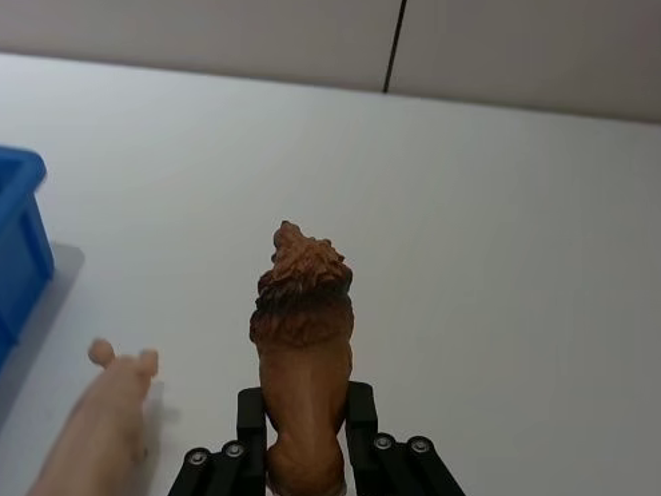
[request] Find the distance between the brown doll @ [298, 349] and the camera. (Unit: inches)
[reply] Looks like 6.2 inches.
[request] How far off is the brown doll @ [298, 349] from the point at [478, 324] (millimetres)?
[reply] approx 183 millimetres
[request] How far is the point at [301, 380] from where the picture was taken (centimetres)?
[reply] Estimated at 15.5 centimetres.
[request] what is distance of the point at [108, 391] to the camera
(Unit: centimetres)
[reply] 20.3 centimetres or so.
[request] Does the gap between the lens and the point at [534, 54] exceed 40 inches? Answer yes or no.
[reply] no
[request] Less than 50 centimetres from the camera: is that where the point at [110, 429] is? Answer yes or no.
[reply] yes
